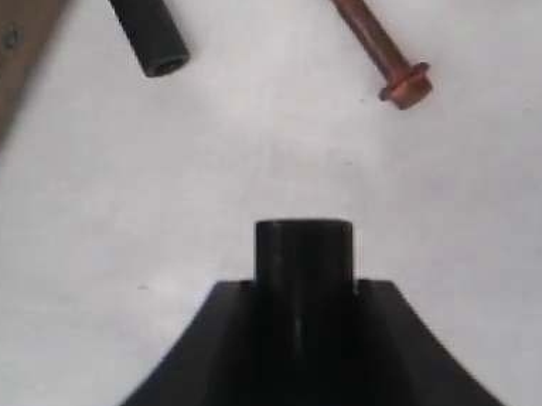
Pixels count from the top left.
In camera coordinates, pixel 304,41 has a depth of 0.268 meters.
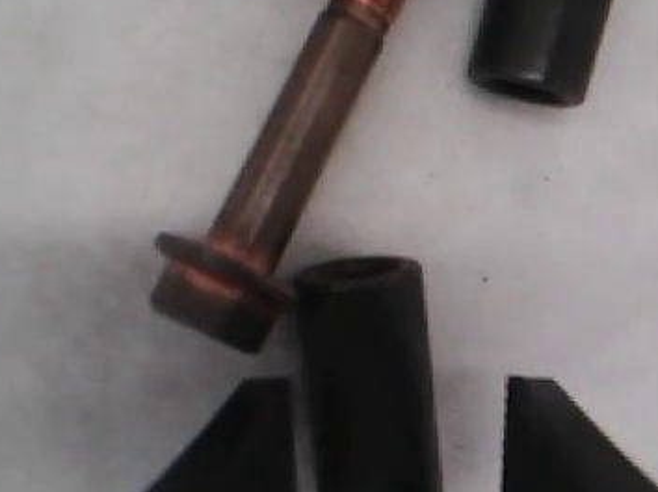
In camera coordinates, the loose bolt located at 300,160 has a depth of 0.124 meters.
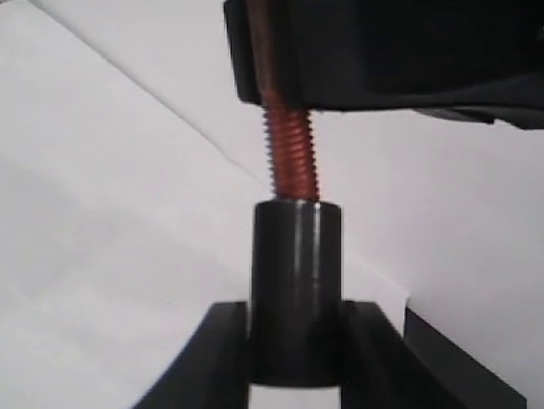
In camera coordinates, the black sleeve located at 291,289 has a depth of 0.116 meters.
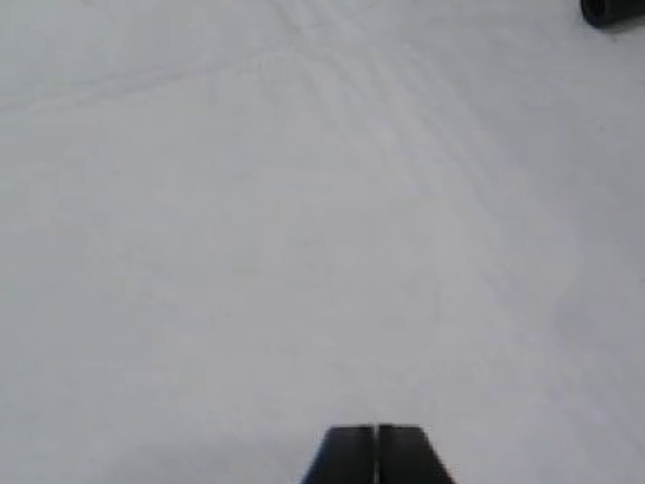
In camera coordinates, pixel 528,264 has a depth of 0.255 meters.
